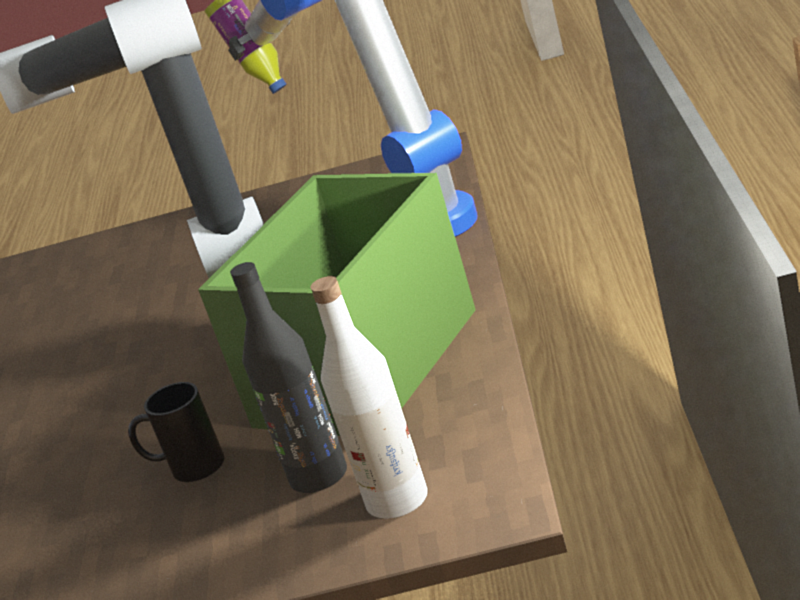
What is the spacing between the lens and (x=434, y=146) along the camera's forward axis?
2240 mm

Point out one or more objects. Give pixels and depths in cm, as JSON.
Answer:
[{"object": "mug", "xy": [180, 432], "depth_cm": 186.9}]

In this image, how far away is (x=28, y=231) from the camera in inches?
183.36

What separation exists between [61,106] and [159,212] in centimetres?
135.7

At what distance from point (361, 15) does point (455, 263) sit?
0.42m

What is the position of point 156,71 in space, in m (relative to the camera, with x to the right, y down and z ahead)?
(-0.317, -0.298, 1.928)

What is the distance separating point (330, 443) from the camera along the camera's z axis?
1801 millimetres

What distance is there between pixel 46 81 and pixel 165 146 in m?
2.84

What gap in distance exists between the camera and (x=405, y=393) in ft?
6.33

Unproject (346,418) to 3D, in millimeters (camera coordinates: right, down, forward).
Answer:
(-60, 133, 1664)

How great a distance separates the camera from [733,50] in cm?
439.3

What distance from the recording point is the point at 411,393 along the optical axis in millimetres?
1943

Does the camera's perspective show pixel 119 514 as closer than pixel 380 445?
No

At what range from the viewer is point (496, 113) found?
446.4cm

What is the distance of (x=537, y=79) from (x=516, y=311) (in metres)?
1.38

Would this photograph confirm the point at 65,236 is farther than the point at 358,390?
Yes

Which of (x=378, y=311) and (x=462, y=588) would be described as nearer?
(x=378, y=311)

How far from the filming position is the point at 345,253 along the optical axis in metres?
2.13
